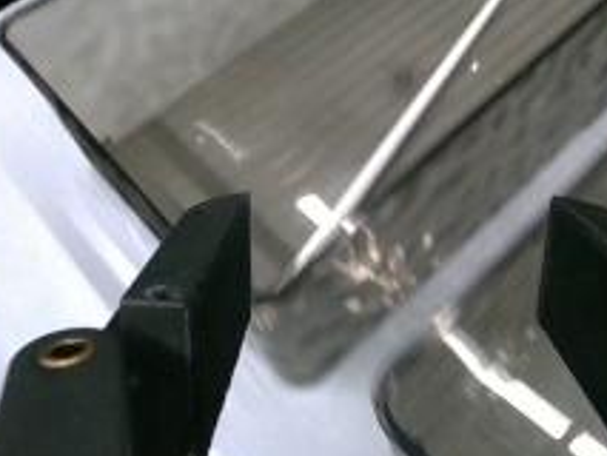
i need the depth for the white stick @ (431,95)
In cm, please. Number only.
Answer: 27.3
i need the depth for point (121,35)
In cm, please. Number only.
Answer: 25.7
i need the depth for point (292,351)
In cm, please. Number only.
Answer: 18.5
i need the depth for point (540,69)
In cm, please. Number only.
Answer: 18.0
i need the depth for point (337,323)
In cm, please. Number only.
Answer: 19.4
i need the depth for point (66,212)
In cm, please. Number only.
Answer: 27.3
